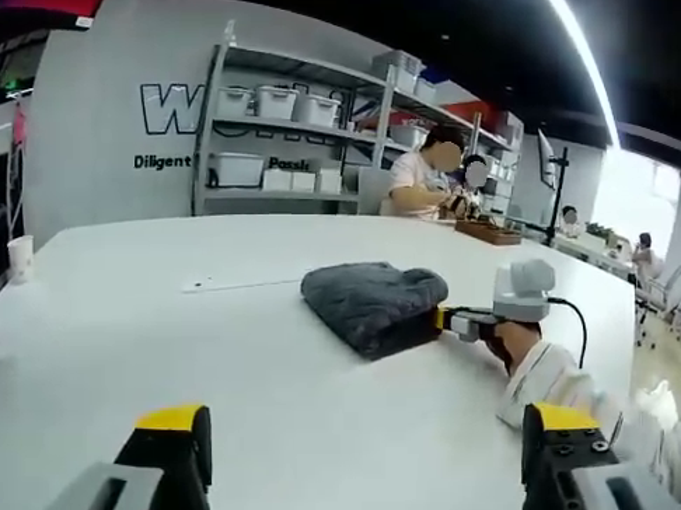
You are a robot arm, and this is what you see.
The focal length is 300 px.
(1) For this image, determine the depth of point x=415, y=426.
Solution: Close to 24.3 centimetres.
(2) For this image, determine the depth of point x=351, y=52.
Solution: Close to 276.3 centimetres.
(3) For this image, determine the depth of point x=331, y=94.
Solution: Close to 280.4 centimetres.
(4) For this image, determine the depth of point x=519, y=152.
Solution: Close to 450.1 centimetres.
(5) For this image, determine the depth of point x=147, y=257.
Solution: Close to 56.3 centimetres.
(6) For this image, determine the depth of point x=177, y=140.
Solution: Close to 216.8 centimetres.
